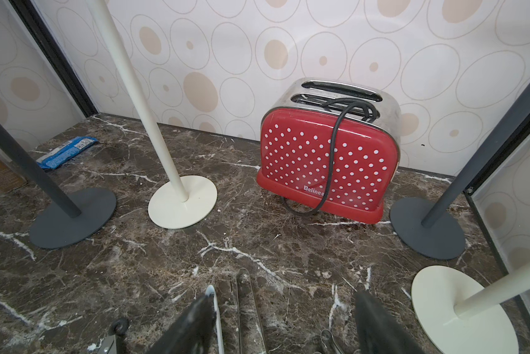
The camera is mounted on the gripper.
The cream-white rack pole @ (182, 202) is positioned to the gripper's left.
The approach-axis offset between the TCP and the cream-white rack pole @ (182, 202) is 31.9 centimetres.
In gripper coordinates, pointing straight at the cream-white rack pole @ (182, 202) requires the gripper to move down.
